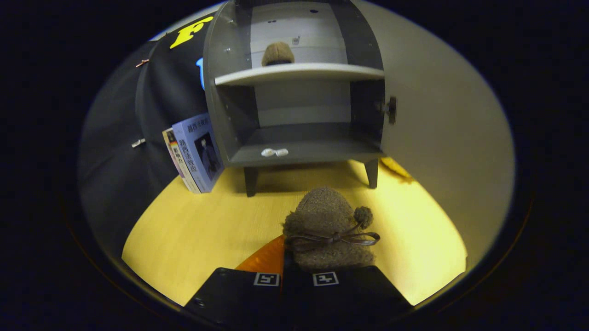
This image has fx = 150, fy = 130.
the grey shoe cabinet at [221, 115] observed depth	230 millimeters
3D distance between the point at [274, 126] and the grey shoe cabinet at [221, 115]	251 millimeters
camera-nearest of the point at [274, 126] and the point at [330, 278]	the point at [330, 278]
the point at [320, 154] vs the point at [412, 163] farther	the point at [320, 154]
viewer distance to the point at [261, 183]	399 millimeters
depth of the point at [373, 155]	278 millimeters
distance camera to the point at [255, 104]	427 millimeters
